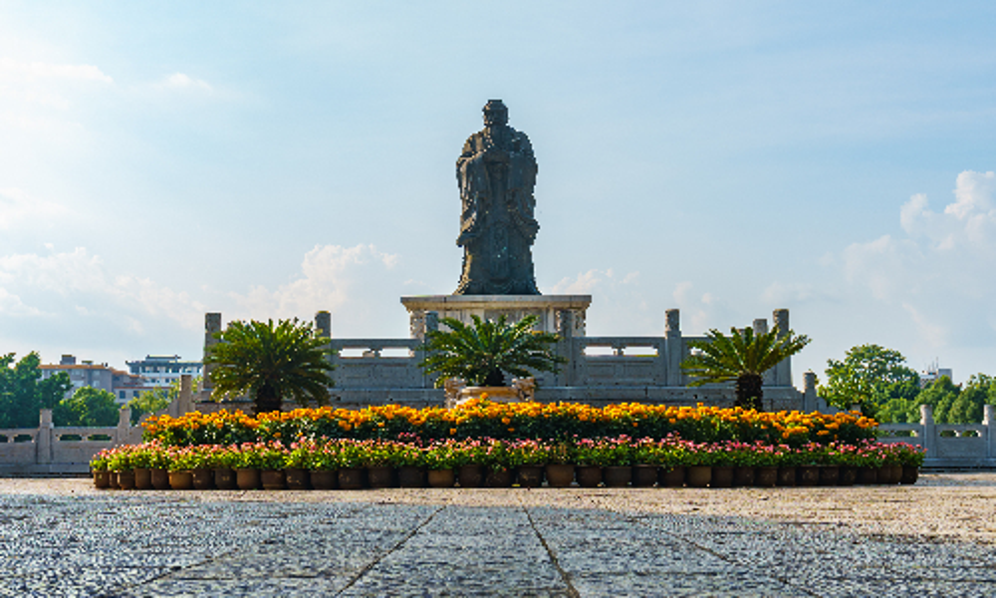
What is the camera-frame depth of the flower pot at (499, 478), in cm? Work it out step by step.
Opposite edges: (485, 477), (512, 477)
Actual size across the line of sight ≈ 34.5 cm
Size in the image = 512 − 485 = 27 px
Focal length ≈ 940 px
Distance from the camera = focal length × actual size / size in the image = 940 × 34.5 / 27 = 1201.1 cm
